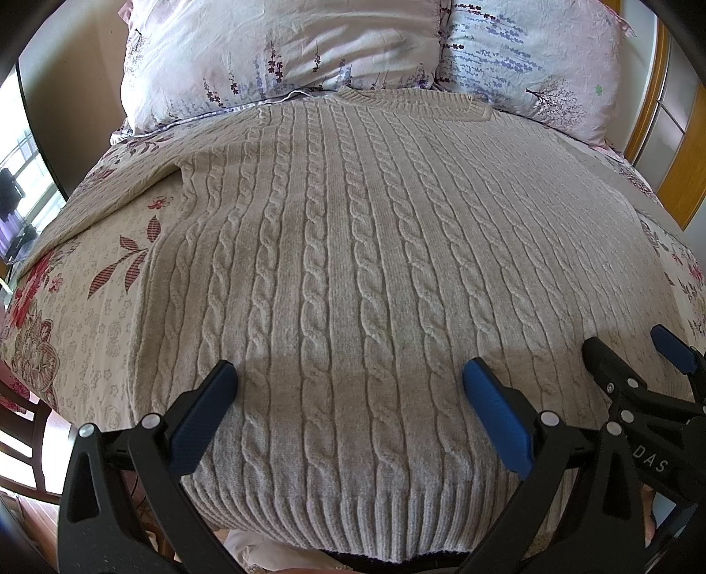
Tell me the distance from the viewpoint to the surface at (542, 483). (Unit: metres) 0.04 metres
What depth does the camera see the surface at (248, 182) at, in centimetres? 19 centimetres
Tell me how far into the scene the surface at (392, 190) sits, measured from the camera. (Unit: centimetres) 18 centimetres
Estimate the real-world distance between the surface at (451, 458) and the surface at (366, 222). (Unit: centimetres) 13 centimetres
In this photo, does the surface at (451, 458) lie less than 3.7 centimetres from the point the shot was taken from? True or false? false
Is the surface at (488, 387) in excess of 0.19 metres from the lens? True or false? false
